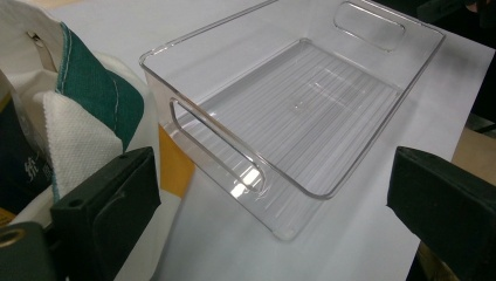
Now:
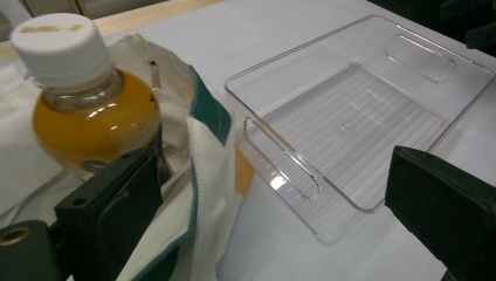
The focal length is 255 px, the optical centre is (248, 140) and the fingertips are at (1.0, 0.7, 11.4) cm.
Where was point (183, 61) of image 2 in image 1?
[52, 19]
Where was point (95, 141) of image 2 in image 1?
out of view
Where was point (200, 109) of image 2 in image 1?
[75, 82]
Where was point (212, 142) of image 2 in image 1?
[87, 125]
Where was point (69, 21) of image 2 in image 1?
out of view
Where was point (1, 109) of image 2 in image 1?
out of view
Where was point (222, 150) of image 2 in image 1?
[110, 137]
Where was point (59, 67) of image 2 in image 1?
out of view
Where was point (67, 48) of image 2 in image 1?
out of view
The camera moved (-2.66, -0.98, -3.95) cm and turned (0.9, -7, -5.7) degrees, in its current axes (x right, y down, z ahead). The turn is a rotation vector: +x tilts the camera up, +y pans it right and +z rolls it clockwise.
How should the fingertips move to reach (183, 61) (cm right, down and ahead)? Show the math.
In image 1: (52, 19)
Lens distortion: small
With the camera's turn undone = (52, 19) rotated by (-0.9, 7, 5.7) degrees = (110, 17)
Disparity in x = 110 − 183 = -73 px
Pixels from centre = 110 − 248 = -138 px
Depth = (focal length × move right − pixels from centre × move ahead) / disparity = (255 × (-2.66) − (-138) × (-3.95)) / (-73) = (-678.3 − 545.1) / (-73) = -1223.4 / (-73) = 16.8 cm
Right of the camera = (x − centre x) × depth / focal length = (183 − 248) × 16.8 / 255 = -4.3 cm
Down from the camera = (y − centre y) × depth / focal length = (61 − 140) × 16.8 / 255 = -5.2 cm
Offset = (right, down, depth) − fingertips = (-4.3, -5.2, 16.8) − (1.0, 0.7, 11.4) = (-5.3, -5.9, 5.4) cm
Between the fingers? no
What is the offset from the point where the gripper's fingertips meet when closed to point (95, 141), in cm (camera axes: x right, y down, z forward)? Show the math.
In image 1: out of view, so can't triangulate
Depth ≈ 11.4 cm
Right of the camera = (x − centre x) × depth / focal length = (95 − 248) × 11.4 / 255 = -6.8 cm
Down from the camera = (y − centre y) × depth / focal length = (141 − 140) × 11.4 / 255 = 0.0 cm
Offset = (right, down, depth) − fingertips = (-6.8, 0.0, 11.4) − (1.0, 0.7, 11.4) = (-7.8, -0.7, 0.0) cm
Between the fingers? no
